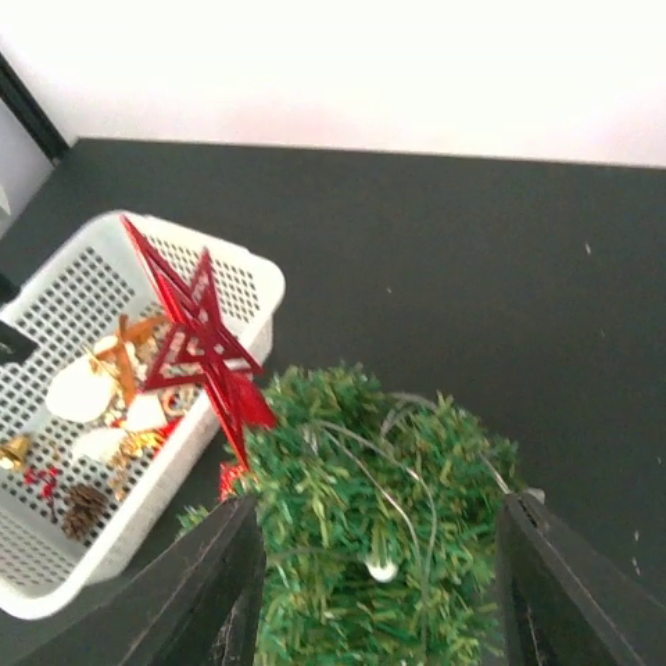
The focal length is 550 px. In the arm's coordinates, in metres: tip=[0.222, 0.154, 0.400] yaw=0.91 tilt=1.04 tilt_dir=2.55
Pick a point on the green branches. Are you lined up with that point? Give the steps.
Green branches: at (383, 554)
Spot straight below the gripper: (426, 624)
Offset right in the image ≈ -0.017 m
Offset up in the image ≈ 0.029 m
Image right, in the arm's axes = (cos(yaw), sin(yaw)) = (cos(0.91), sin(0.91)) = (0.614, 0.790)
Image up, in the arm's axes = (-sin(yaw), cos(yaw)) = (-0.790, 0.614)
Move = offset right · image right + offset up · image up = -0.017 · (0.614, 0.790) + 0.029 · (-0.790, 0.614) = (-0.033, 0.004) m
Target = tip + move = (0.222, 0.154) + (-0.033, 0.004) = (0.189, 0.158) m
Distance to move = √((-0.033)² + 0.004²) = 0.033 m
Lined up (within 0.02 m)? 0.033 ≥ 0.02, so no
